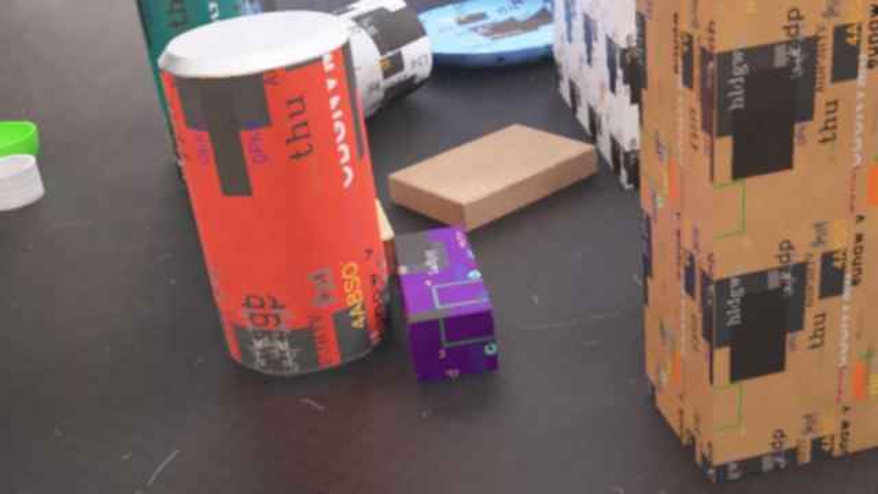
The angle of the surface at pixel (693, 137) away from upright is 0°.
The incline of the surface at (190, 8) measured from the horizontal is 90°.
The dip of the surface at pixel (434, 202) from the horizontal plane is 89°.
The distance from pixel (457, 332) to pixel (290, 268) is 63 mm.
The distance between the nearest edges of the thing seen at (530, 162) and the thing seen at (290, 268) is 69 mm.
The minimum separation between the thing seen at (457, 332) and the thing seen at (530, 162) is 46 mm.
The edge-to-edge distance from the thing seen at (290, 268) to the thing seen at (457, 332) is 4 mm.
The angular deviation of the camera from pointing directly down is 64°.
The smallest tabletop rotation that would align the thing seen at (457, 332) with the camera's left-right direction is 83°.
